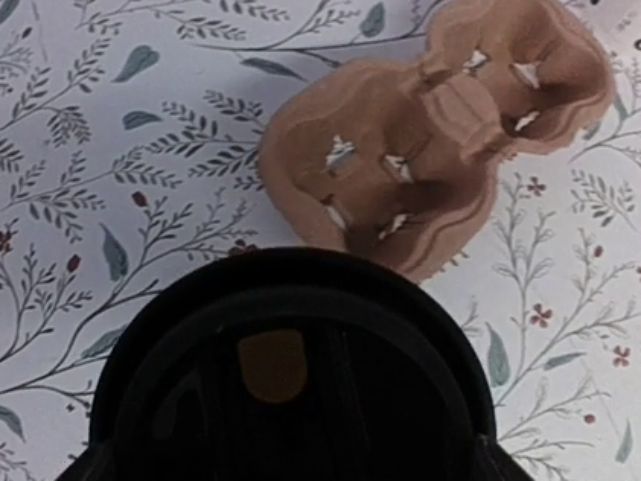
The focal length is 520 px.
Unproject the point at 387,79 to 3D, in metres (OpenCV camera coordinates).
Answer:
(0.035, -0.081, 0.254)

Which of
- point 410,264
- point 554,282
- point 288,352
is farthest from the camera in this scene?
point 554,282

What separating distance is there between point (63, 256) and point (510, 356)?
24.8cm

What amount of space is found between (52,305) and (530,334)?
10.21 inches

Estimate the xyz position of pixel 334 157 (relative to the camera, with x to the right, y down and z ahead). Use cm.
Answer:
(0.8, -4.5, 27.9)

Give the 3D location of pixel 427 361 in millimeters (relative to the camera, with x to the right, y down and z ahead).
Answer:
(21, 23, 97)

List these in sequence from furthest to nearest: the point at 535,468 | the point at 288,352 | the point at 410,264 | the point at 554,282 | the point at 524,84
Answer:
the point at 524,84 → the point at 554,282 → the point at 535,468 → the point at 410,264 → the point at 288,352

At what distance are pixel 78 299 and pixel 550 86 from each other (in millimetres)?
304

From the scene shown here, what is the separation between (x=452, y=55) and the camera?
0.278m

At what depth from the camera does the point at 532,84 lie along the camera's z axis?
299 millimetres

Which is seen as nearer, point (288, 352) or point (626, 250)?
point (288, 352)

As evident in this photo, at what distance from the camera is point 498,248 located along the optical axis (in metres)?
0.278

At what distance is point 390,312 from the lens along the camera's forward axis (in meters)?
0.100

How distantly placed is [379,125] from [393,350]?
0.198 metres

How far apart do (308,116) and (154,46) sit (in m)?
0.123

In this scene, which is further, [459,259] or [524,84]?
[524,84]

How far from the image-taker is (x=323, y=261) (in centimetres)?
10.7

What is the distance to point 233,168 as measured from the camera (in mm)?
276

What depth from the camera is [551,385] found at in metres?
0.263

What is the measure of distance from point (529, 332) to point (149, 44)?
0.278 meters

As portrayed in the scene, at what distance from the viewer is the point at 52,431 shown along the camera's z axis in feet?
0.770

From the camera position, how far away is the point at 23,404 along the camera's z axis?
0.236 m
